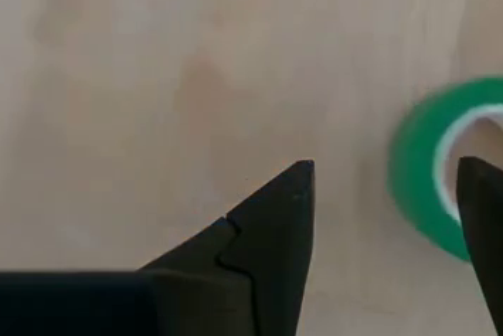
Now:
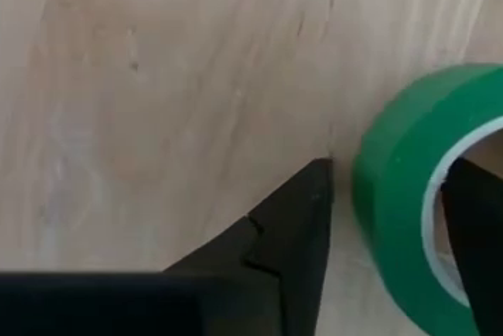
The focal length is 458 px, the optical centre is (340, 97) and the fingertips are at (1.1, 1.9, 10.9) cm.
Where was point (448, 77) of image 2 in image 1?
[437, 92]
